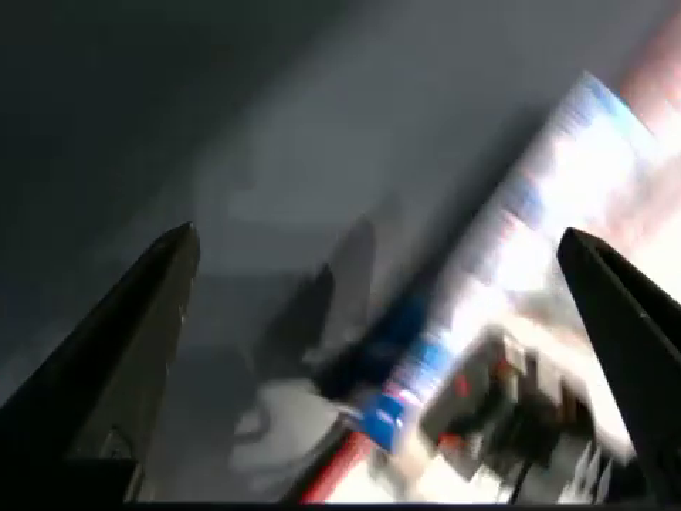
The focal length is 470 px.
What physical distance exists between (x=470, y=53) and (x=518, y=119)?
44 mm

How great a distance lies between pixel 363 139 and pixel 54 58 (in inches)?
5.87

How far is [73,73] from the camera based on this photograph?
21.9 cm

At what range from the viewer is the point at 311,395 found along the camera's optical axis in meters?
0.218

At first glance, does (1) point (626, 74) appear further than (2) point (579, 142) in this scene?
Yes

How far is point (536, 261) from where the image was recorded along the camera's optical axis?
205 mm

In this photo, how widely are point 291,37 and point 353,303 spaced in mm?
138

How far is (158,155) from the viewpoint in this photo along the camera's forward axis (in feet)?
0.727

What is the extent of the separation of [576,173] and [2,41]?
0.269 m

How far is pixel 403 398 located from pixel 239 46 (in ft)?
0.605

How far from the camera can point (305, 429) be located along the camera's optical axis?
0.705 feet

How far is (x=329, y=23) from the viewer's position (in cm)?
24.3

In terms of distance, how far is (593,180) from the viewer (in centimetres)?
21.3

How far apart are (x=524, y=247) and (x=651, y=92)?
0.462ft

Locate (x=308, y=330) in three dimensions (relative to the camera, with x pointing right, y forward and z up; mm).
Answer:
(-15, 222, -36)

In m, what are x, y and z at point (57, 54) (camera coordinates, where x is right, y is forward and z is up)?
(-0.132, 0.219, 0.093)

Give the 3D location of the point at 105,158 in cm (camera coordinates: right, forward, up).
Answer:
(-10.9, 21.7, 4.5)

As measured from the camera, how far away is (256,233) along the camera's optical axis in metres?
0.223

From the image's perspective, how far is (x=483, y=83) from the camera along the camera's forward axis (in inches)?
9.79

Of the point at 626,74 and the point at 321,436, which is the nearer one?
the point at 321,436
